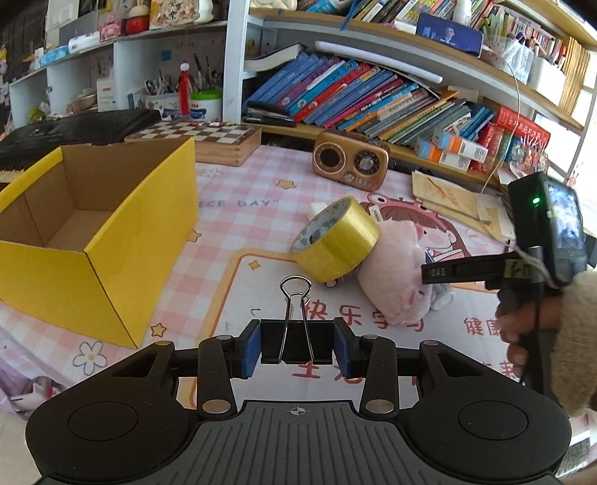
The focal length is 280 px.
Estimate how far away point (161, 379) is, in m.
0.07
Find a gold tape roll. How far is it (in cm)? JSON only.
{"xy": [336, 239], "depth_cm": 24.7}
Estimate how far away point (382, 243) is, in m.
0.26
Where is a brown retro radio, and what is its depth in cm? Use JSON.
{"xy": [351, 164], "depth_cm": 46.9}
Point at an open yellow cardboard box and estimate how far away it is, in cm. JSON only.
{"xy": [142, 239], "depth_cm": 21.1}
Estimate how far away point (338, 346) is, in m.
0.12
